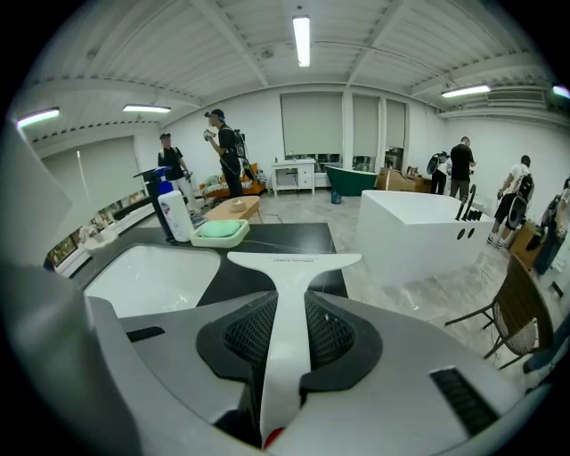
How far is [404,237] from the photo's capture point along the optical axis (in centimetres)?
67.4

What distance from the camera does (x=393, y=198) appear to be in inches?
40.18

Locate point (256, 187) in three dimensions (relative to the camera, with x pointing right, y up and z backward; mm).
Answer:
(-833, 942, -3088)

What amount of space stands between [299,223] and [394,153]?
4.422 meters

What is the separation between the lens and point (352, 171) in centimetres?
260.1

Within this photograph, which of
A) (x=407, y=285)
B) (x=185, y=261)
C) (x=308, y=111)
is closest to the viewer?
(x=185, y=261)

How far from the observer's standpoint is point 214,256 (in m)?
0.224

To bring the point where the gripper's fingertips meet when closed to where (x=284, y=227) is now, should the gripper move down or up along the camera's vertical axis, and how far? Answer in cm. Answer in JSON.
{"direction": "up", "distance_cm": 5.1}

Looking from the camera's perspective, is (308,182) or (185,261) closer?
(185,261)

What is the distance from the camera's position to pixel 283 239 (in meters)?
0.256

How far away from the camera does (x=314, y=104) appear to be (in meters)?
2.630

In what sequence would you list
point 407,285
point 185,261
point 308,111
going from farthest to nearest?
point 308,111
point 407,285
point 185,261

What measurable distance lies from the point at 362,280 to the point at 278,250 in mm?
1084

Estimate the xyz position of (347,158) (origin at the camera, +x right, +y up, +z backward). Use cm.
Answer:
(145.5, 174.1, -308.8)

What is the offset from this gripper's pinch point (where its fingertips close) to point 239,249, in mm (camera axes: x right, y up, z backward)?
(-86, 12, -124)

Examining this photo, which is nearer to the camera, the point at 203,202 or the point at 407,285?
the point at 407,285

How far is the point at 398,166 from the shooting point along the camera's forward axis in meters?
3.100

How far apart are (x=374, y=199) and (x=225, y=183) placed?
3367mm

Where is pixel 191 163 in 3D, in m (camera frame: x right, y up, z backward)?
(-3.047, 1.937, -3.327)

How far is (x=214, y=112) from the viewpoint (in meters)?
1.314

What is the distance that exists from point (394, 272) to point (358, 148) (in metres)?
3.371

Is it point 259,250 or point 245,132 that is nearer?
point 259,250

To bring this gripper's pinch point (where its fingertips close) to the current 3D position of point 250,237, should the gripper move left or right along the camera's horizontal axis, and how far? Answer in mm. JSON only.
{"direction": "left", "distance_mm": 74}

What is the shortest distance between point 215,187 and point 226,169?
5.815 ft

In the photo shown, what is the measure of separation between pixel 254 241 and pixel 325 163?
380.8 centimetres

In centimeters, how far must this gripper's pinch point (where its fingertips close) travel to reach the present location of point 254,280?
8.3

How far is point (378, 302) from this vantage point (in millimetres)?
820
